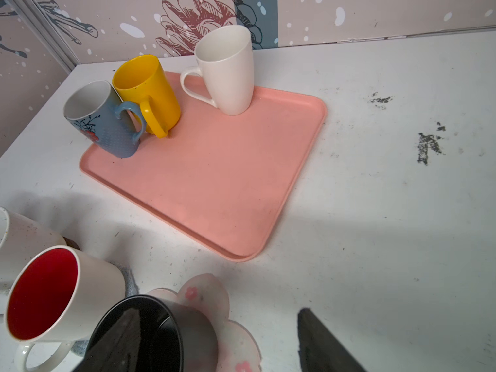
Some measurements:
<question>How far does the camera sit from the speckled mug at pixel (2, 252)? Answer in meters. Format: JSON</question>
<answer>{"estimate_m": 0.237}</answer>
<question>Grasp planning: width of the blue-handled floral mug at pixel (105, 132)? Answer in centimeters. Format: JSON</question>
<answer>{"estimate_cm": 7.3}</answer>
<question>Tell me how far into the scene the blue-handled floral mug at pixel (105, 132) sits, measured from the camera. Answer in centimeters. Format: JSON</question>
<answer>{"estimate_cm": 34.1}</answer>
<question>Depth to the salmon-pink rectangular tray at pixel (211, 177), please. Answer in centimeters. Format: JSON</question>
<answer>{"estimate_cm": 33.5}</answer>
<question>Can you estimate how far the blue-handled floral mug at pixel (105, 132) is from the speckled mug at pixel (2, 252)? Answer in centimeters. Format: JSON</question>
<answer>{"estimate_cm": 18.9}</answer>
